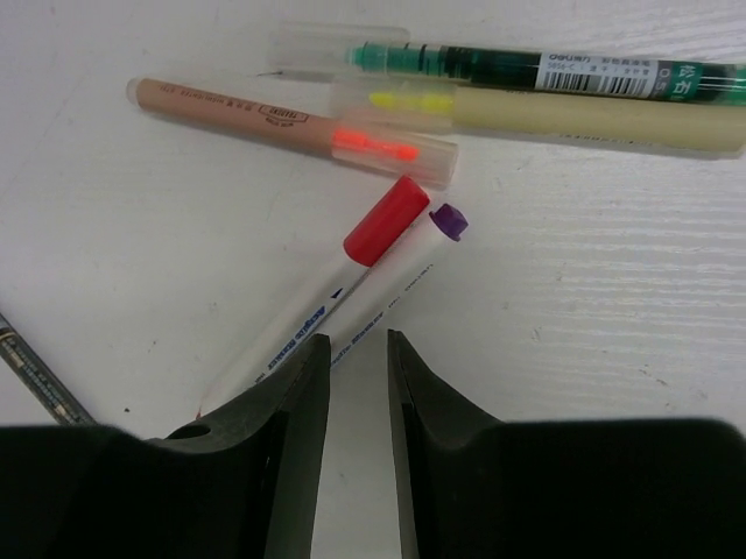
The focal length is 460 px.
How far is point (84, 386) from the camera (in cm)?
20.1
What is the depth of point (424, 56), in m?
0.135
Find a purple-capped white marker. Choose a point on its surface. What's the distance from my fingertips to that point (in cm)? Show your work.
Where the fingertips would meet: pixel (359, 342), depth ≈ 14.9 cm
Purple-capped white marker: pixel (408, 262), depth ≈ 14.6 cm
Forward = object depth − fingertip depth = 14.6 − 14.9 = -0.3 cm
Right of the fingertips ≈ 1.6 cm
Down from the fingertips ≈ -2.6 cm
Straight-line distance = √(forward² + right² + down²) = √((-0.3)² + 1.6² + (-2.6)²) = 3.1 cm
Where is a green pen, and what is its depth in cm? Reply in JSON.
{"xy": [307, 47], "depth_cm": 14.9}
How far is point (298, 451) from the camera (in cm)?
8.1
